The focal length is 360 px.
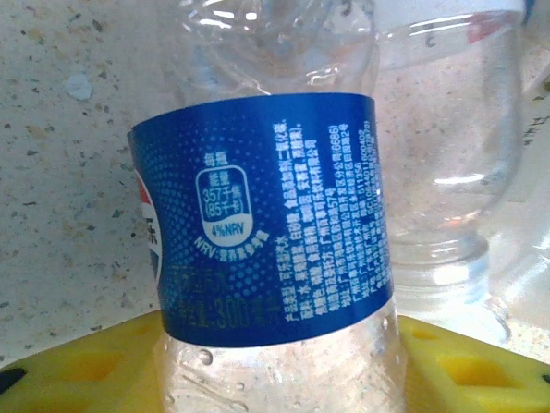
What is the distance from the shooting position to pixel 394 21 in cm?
8.7

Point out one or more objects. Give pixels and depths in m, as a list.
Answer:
- blue label (262, 213): 0.061 m

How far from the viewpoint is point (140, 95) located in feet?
0.376

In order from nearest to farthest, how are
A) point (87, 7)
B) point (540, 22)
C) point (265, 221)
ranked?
point (265, 221)
point (87, 7)
point (540, 22)

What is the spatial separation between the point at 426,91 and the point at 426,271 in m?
0.092

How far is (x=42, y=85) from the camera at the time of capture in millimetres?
105

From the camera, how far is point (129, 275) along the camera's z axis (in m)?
0.118

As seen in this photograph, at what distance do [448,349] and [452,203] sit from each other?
0.185 feet

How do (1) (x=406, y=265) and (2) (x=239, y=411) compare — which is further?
(1) (x=406, y=265)

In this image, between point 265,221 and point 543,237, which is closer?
point 265,221

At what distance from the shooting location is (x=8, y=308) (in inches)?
4.13

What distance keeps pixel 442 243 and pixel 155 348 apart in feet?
0.296

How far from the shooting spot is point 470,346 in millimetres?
72

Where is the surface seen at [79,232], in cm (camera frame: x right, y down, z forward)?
(-6.1, 0.8, 11.1)

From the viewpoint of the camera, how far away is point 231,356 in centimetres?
6.6

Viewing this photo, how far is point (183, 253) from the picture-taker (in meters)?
0.066

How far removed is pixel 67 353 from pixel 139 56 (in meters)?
0.086

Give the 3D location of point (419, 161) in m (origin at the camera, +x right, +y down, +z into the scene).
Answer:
(0.044, -0.014, 0.109)
